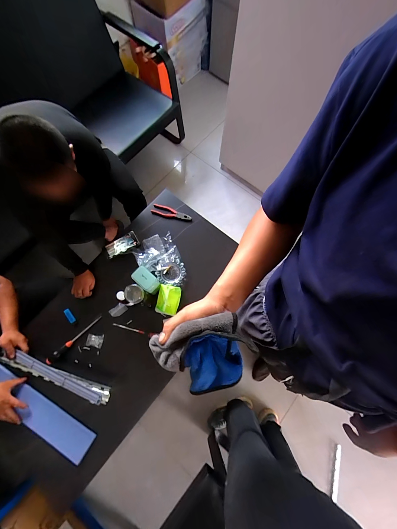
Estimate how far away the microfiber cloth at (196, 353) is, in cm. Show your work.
Opposite edges: (166, 370), (247, 337)
Real size parallel to the image plane ≈ 14.2 cm
Size in pixels = √((247 − 166)² + (370 − 337)²) = 87 px
Focal length ≈ 220 px
Depth = focal length × real size ÷ size in pixels = 220 × 14.2 ÷ 87 = 35.9 cm
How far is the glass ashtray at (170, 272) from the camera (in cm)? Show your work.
Opposite edges: (155, 273), (186, 273)
Real size parallel to the image plane ≈ 13.8 cm
Size in pixels = 186 − 155 = 31 px
Depth = focal length × real size ÷ size in pixels = 220 × 13.8 ÷ 31 = 97.9 cm
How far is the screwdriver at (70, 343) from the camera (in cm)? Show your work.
Opposite edges: (46, 363), (102, 316)
Real size parallel to the image plane ≈ 29.6 cm
Size in pixels = √((102 − 46)² + (363 − 316)²) = 73 px
Depth = focal length × real size ÷ size in pixels = 220 × 29.6 ÷ 73 = 89.2 cm
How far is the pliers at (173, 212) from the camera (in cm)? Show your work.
Opposite edges: (151, 209), (191, 221)
Real size parallel to the image plane ≈ 20.4 cm
Size in pixels = √((191 − 151)² + (221 − 209)²) = 42 px
Depth = focal length × real size ÷ size in pixels = 220 × 20.4 ÷ 42 = 106.9 cm
